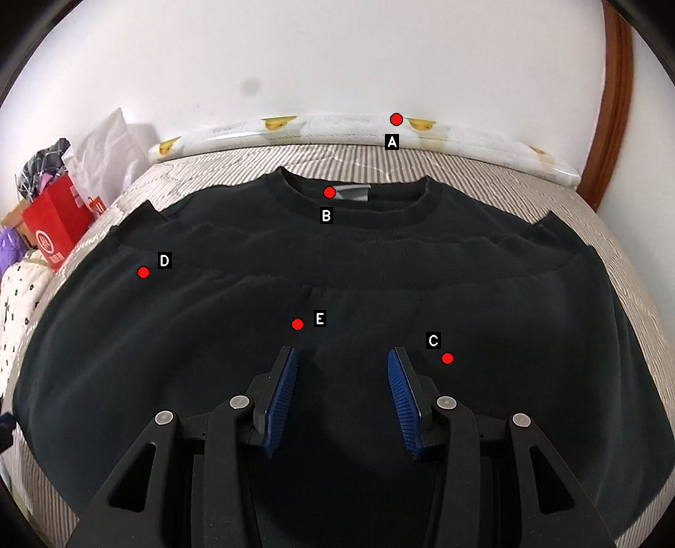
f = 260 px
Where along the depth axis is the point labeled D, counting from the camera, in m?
0.157
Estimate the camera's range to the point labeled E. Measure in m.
0.142
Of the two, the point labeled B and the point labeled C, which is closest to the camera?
point labeled C
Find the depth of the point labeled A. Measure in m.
0.368
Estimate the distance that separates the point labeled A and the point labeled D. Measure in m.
0.417
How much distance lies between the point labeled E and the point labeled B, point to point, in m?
0.156
